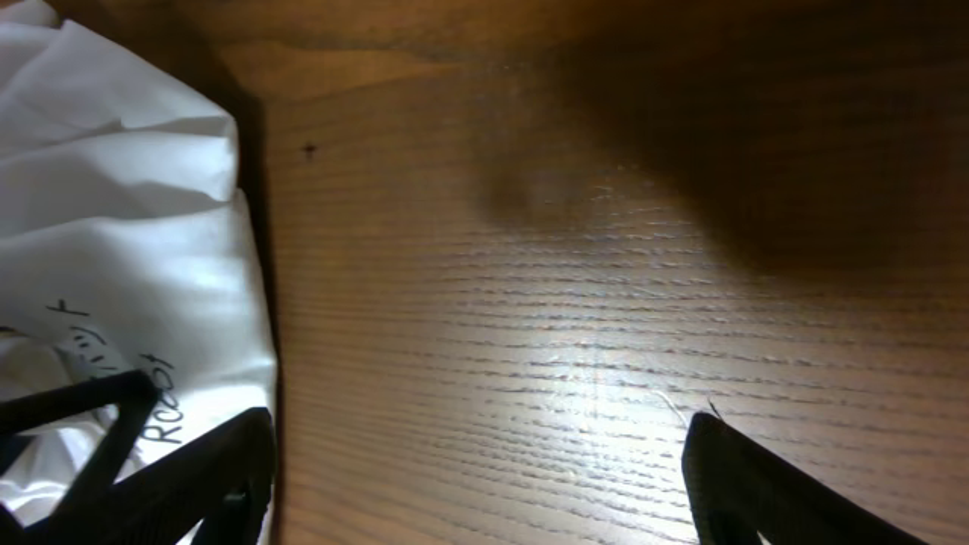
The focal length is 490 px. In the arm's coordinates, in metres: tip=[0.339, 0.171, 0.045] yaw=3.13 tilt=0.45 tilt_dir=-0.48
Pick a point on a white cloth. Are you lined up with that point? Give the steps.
White cloth: at (132, 280)
Going straight down, the gripper lands at: (555, 349)
Offset right in the picture ≈ -0.138 m
Offset up in the picture ≈ 0.013 m
Picture right, in the arm's axes = (cos(yaw), sin(yaw)) = (cos(3.13), sin(3.13)) = (-1.000, 0.012)
Picture up, in the arm's axes = (-sin(yaw), cos(yaw)) = (-0.012, -1.000)
Move = offset right × picture right + offset up × picture up = -0.138 × (-1.000, 0.012) + 0.013 × (-0.012, -1.000) = (0.138, -0.015) m
New position = tip + move = (0.339, 0.171) + (0.138, -0.015) = (0.477, 0.156) m
Distance to move = √(0.138² + (-0.015)²) = 0.139 m
Lined up (within 0.02 m)? 0.139 ≥ 0.02, so no
